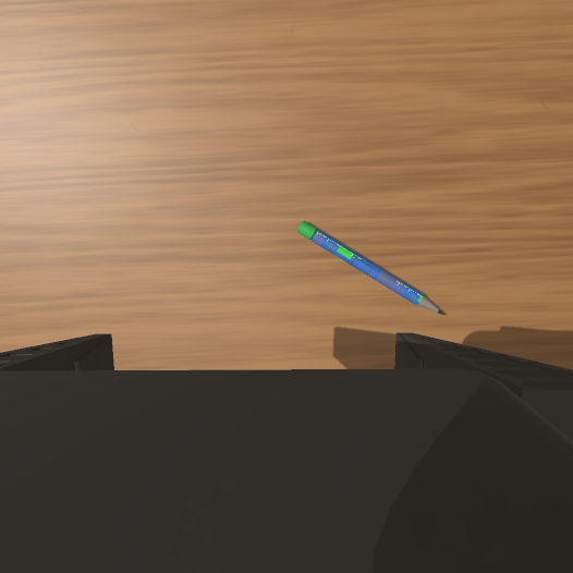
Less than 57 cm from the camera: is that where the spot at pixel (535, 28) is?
yes
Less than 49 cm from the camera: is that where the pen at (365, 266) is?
yes
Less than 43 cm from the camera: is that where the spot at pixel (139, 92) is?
yes
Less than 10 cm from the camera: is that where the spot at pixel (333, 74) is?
no
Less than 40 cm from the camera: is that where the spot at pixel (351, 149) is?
yes
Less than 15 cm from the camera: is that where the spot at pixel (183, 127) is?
no
